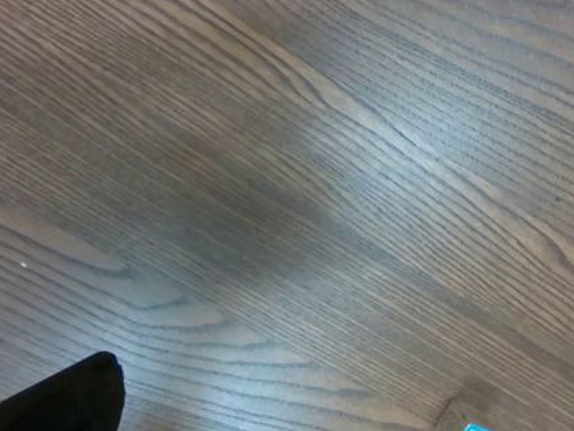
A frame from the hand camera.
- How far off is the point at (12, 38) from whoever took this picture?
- approx. 267 mm
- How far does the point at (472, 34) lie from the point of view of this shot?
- approx. 260 mm
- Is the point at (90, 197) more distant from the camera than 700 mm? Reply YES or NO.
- NO
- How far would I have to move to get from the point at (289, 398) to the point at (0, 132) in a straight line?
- approx. 241 mm
